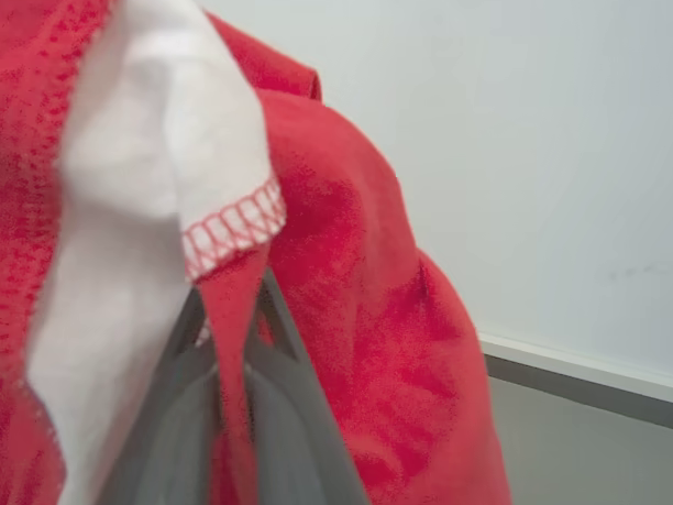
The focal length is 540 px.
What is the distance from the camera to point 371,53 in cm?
59.2

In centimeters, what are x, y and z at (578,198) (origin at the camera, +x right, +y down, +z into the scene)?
(24.0, -5.4, 56.5)

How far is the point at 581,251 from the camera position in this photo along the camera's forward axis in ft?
1.939

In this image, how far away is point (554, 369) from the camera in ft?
2.195

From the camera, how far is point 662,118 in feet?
1.630

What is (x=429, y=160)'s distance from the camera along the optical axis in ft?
2.036

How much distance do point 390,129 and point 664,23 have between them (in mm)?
264

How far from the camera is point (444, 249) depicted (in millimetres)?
668

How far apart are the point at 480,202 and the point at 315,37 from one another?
0.265m

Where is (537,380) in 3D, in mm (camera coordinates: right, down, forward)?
(245, 156, 687)

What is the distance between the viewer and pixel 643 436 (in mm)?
654

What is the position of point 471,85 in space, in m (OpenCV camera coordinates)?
(0.134, -0.170, 0.561)

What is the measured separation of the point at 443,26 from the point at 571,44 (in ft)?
0.385

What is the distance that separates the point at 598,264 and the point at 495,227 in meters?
0.108

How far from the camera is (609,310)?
60.8cm

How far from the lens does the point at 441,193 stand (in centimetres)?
63.5

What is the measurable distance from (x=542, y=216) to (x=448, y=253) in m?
0.118
